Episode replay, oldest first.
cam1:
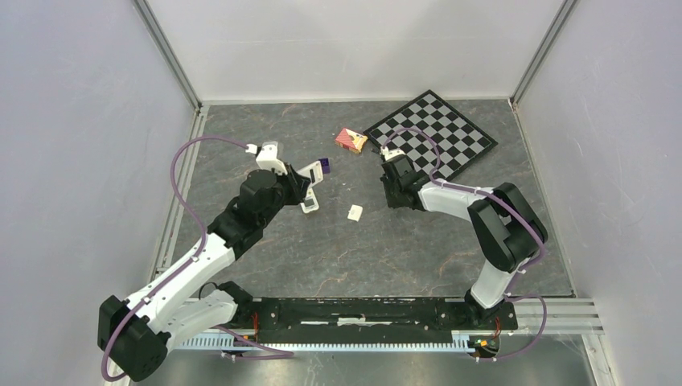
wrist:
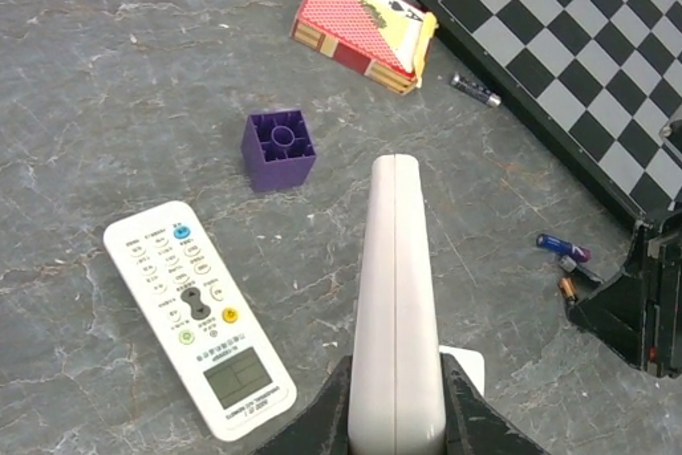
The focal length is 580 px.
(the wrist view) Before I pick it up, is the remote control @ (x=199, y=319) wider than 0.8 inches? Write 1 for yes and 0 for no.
1

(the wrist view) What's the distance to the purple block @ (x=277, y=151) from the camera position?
13.0 inches

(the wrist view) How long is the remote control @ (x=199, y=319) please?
5.1 inches

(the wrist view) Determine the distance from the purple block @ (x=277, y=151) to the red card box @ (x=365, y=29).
5.3 inches

